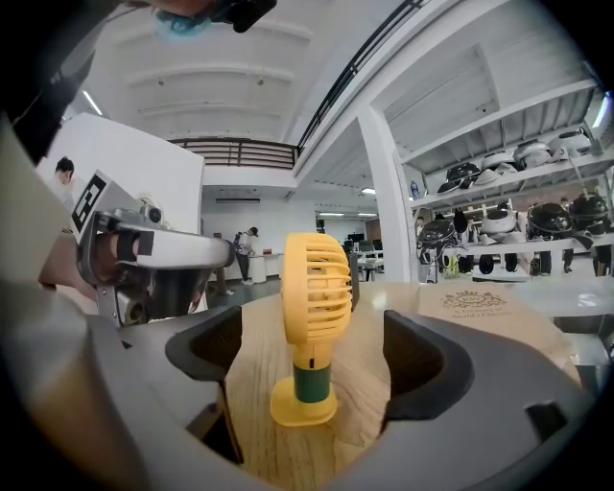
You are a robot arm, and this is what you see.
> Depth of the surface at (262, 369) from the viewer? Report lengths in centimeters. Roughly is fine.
About 14 cm.
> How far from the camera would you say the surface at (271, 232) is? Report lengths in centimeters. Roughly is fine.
About 436 cm.
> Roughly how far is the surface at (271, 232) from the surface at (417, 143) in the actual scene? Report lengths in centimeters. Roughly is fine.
About 426 cm.
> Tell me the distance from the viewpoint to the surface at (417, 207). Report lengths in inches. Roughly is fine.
About 43 in.
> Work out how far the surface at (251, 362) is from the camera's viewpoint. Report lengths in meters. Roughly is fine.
About 0.15 m.
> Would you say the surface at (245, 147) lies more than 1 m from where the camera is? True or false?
True.
